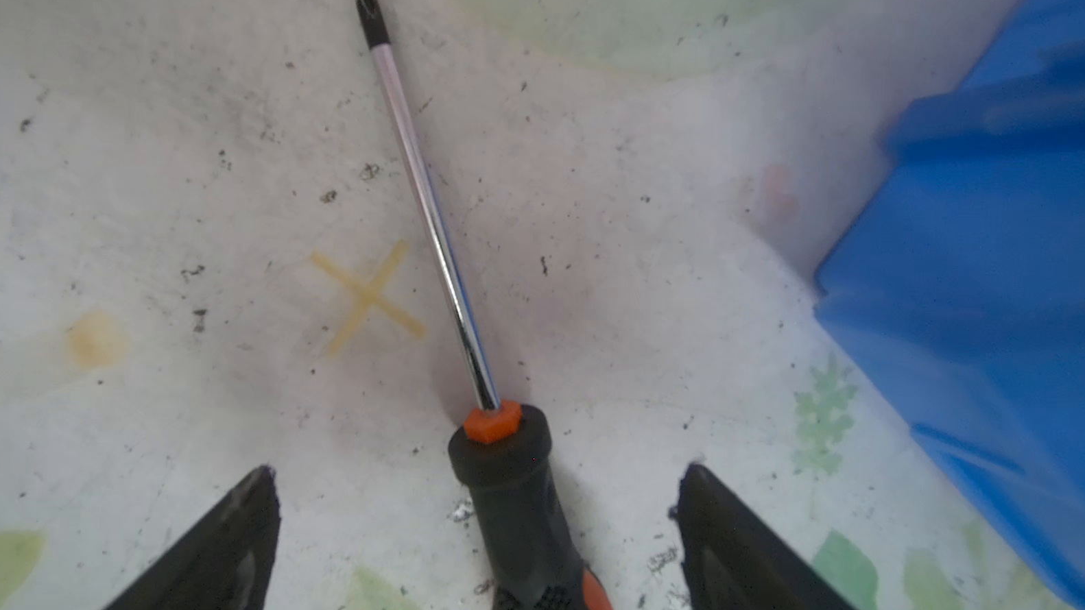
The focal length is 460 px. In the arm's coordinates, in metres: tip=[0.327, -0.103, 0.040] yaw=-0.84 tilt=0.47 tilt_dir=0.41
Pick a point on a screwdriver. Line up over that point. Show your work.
Screwdriver: at (523, 542)
Where the gripper would land: (467, 455)
Offset right in the picture ≈ 0.014 m
Offset up in the picture ≈ -0.020 m
Picture right, in the arm's axes = (cos(yaw), sin(yaw)) = (cos(-0.84), sin(-0.84)) = (0.667, -0.745)
Picture up, in the arm's axes = (-sin(yaw), cos(yaw)) = (0.745, 0.667)
Move = offset right × picture right + offset up × picture up = 0.014 × (0.667, -0.745) + (-0.020) × (0.745, 0.667) = (-0.006, -0.024) m
Goal = tip + move = (0.327, -0.103) + (-0.006, -0.024) = (0.321, -0.127) m
Length of the move = √((-0.006)² + (-0.024)²) = 0.025 m
Already lined up (within 0.02 m)? 0.025 ≥ 0.02, so no
